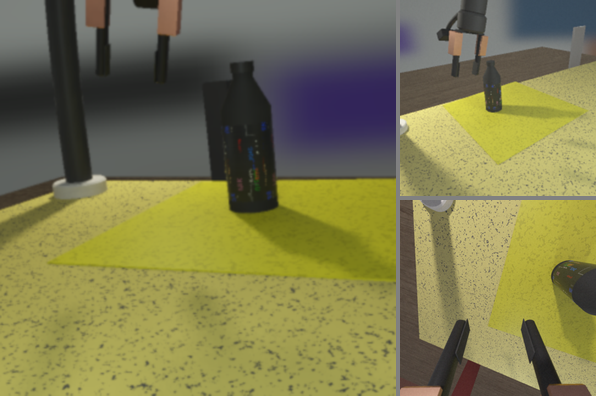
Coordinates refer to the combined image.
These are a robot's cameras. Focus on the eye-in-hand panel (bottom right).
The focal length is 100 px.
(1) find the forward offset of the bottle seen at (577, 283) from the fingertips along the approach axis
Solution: Roughly 4.6 centimetres
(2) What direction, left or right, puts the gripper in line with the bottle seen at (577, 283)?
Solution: Right
